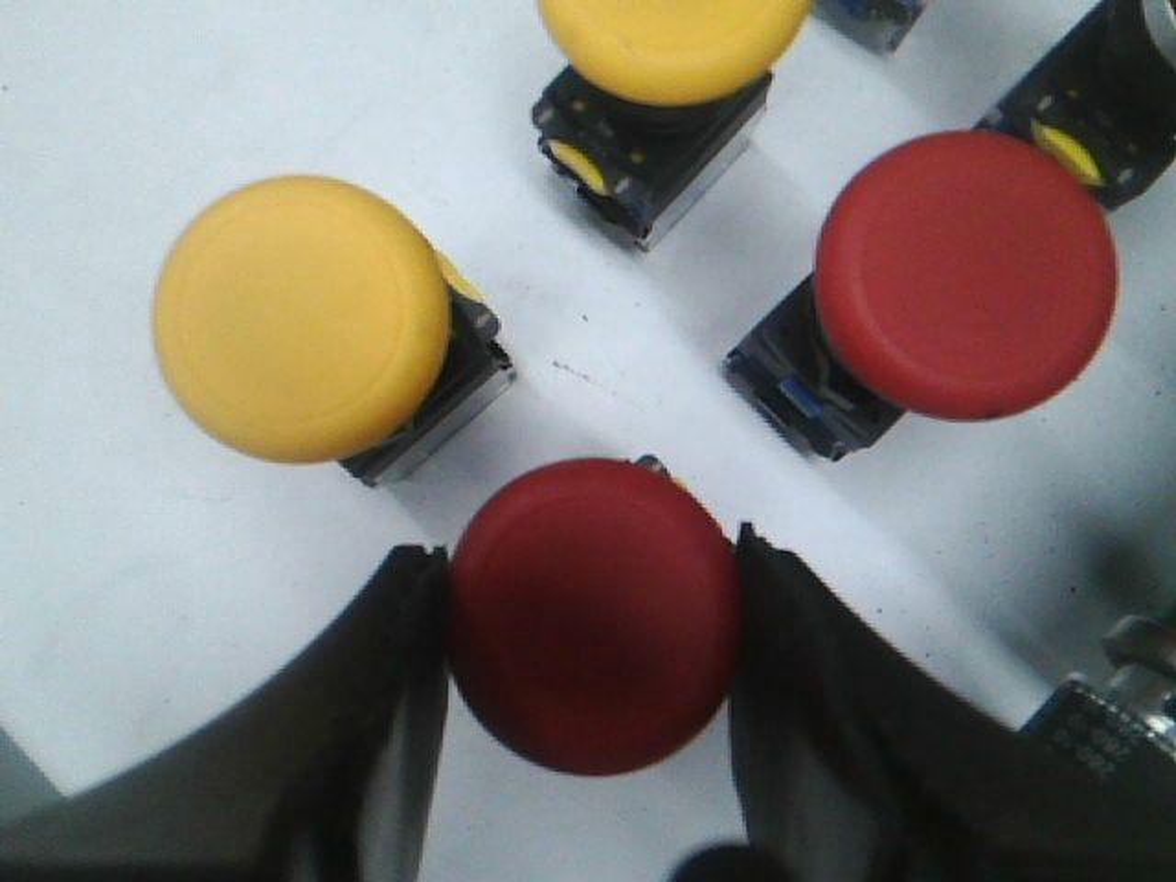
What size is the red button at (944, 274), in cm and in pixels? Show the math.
Real span ≈ 3.8 cm
Edge pixels: (814, 274), (1116, 274)
Span in pixels = 1116 − 814 = 302 px
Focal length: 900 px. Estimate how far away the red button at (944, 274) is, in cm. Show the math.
Distance from the camera = focal length × real span ÷ span in pixels = 900 × 3.8 ÷ 302 = 11.3 cm
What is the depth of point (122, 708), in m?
0.184
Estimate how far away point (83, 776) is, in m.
0.183
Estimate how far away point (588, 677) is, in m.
0.112
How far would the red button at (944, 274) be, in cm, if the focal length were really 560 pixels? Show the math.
Distance from the camera = focal length × real span ÷ span in pixels = 560 × 3.8 ÷ 302 = 7.0 cm
